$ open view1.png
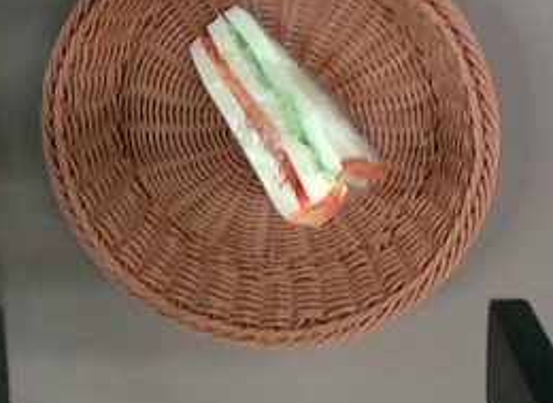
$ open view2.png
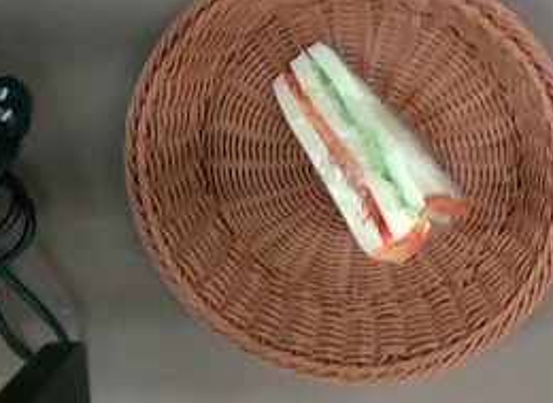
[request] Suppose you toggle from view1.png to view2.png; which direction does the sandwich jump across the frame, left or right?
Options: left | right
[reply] right
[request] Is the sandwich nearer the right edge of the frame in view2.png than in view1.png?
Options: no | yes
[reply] yes
